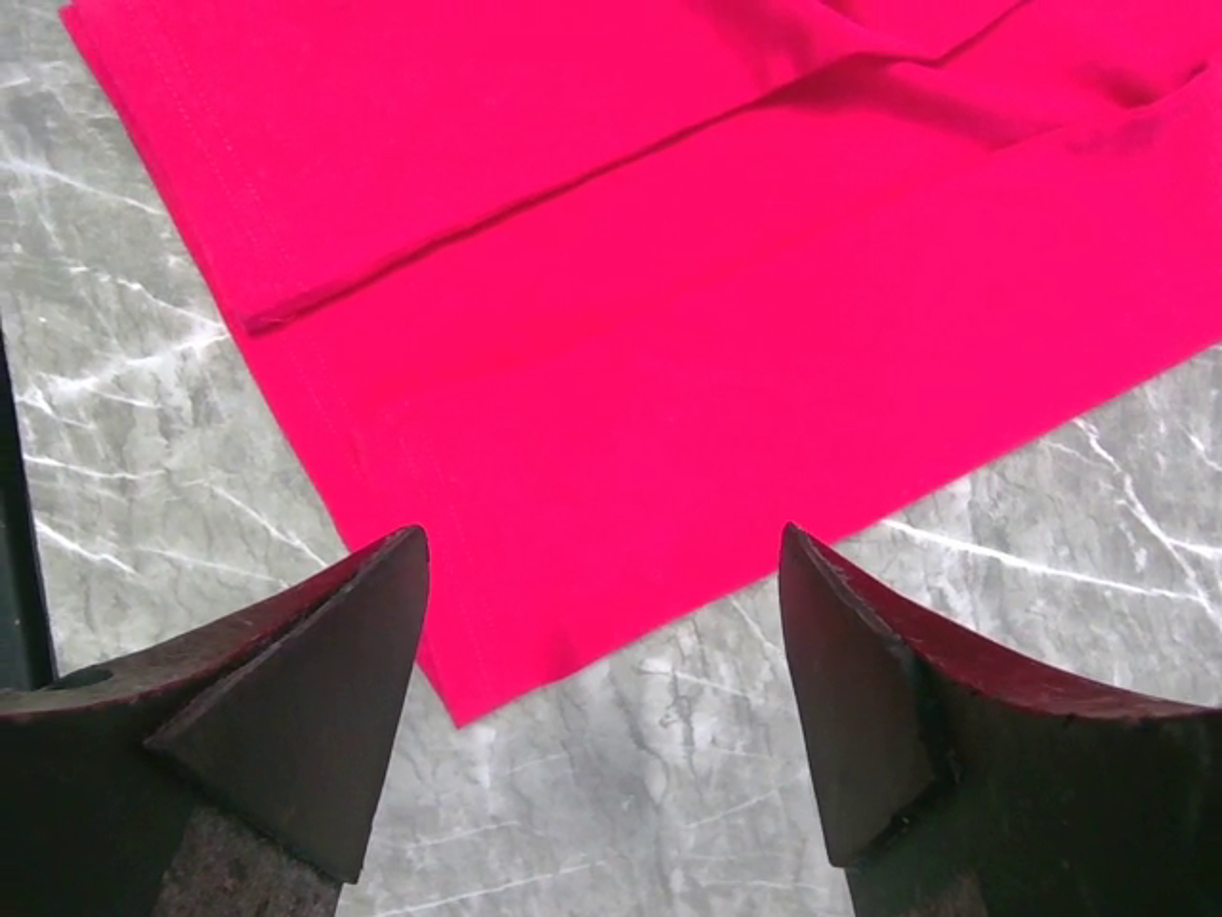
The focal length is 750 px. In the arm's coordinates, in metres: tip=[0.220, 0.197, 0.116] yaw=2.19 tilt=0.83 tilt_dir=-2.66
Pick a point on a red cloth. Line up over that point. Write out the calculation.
Red cloth: at (604, 291)
Going straight down, the gripper lands at: (567, 491)
Gap right in the picture ≈ 0.012 m
Gap up in the picture ≈ 0.067 m
Picture right, in the arm's axes = (cos(yaw), sin(yaw)) = (cos(2.19), sin(2.19)) = (-0.580, 0.814)
Picture up, in the arm's axes = (-sin(yaw), cos(yaw)) = (-0.814, -0.580)
Move = gap right × picture right + gap up × picture up = 0.012 × (-0.580, 0.814) + 0.067 × (-0.814, -0.580) = (-0.061, -0.029) m
Goal = tip + move = (0.220, 0.197) + (-0.061, -0.029) = (0.159, 0.168) m
Distance to move = √((-0.061)² + (-0.029)²) = 0.068 m
Lined up before moving (within 0.02 m)? 0.068 ≥ 0.02, so no
